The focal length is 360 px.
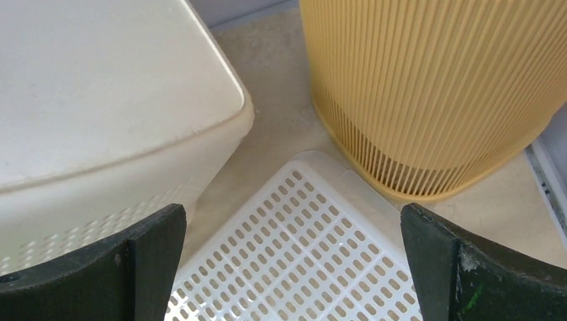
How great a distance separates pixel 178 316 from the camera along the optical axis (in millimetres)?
325

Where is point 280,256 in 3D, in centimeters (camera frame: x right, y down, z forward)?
(-0.2, 8.5, 32.0)

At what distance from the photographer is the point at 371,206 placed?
41.3 centimetres

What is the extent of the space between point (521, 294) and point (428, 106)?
0.190 m

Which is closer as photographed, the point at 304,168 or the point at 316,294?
the point at 316,294

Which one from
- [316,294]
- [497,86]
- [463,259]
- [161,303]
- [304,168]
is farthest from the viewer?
[304,168]

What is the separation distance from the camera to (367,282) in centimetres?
29.7

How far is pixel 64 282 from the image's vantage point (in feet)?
0.239

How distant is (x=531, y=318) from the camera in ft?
0.213

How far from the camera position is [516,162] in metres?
0.395

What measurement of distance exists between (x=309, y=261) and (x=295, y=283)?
22 mm

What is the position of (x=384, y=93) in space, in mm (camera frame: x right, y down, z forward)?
(74, -49, 264)

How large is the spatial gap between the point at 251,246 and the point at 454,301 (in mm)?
247

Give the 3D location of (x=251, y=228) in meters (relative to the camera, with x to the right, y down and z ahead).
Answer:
(-0.029, 0.062, 0.334)

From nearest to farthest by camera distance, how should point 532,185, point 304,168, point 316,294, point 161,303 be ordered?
point 161,303 < point 316,294 < point 304,168 < point 532,185

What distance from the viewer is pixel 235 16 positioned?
545 mm

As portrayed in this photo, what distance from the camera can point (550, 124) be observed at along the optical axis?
402mm

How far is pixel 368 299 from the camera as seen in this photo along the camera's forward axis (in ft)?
0.963

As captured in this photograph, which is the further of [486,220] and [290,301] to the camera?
[486,220]

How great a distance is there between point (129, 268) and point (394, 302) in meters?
0.246

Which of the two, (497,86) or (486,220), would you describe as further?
(486,220)

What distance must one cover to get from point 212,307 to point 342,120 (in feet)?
0.706

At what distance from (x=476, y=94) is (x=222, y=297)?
25.9 centimetres
